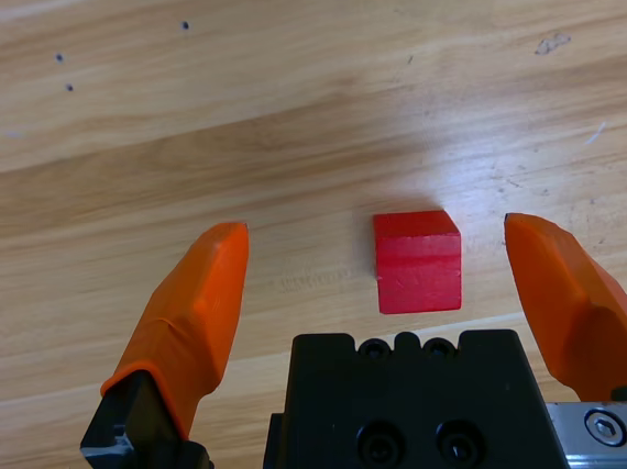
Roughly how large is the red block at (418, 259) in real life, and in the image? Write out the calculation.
Physical size ≈ 5.2 cm
Edge pixels: (415, 212), (422, 311)
Size in the image = √((422 - 415)² + (311 - 212)²) = 99 px
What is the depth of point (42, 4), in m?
0.217
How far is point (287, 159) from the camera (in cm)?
23.4
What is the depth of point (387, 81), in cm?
22.2
